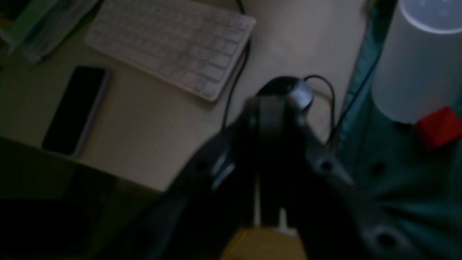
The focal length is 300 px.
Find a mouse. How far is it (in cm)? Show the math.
Position in the image: (290, 86)
Edge pixels: (267, 83), (313, 98)
Size in pixels = √((313 − 267)² + (98 − 83)²) = 48 px
True size ≈ 5.3 cm
Distance from the camera = focal length × true size ÷ size in pixels = 300 × 5.3 ÷ 48 = 33.1 cm
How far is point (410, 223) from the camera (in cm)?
27.7
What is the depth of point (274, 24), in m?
0.39
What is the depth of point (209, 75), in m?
0.38
